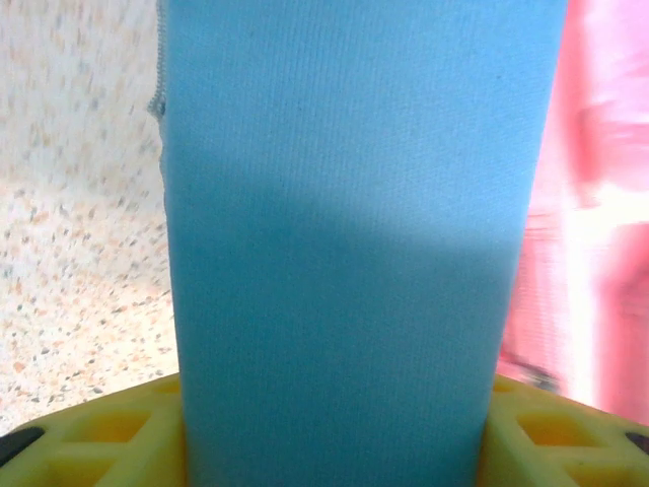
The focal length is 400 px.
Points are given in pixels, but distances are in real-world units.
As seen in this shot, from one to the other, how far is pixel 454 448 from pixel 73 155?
0.204m

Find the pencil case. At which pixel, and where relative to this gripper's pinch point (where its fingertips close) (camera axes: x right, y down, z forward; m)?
(355, 224), offset (0.003, -0.037, -0.037)

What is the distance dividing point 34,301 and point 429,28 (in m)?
0.207

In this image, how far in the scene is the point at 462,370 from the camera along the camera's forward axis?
0.062 meters

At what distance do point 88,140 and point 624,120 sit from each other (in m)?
0.228

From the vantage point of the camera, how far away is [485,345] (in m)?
0.062

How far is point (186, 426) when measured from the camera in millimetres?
67

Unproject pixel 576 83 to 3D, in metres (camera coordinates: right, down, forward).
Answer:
(0.092, -0.058, 0.142)

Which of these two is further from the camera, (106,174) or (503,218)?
(106,174)

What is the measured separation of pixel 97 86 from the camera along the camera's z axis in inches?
7.55

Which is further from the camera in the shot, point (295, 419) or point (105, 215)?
point (105, 215)

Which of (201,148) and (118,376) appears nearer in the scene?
(201,148)

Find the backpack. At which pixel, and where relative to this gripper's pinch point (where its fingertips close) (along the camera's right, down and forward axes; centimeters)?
(598, 203), offset (9.7, -4.8, 4.7)

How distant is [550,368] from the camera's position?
0.140m

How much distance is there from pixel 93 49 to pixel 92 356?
15.0 cm

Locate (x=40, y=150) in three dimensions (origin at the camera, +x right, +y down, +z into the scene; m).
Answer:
(-0.136, -0.044, 0.187)

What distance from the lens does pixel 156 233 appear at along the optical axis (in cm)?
19.3

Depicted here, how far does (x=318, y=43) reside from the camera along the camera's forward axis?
0.169 feet

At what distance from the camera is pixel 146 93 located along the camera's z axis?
7.67 inches
